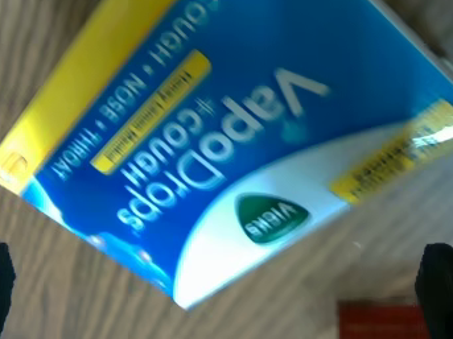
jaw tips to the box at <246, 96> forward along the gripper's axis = 0.8 inches
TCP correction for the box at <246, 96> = 0.3 inches to the right / 1.3 inches up
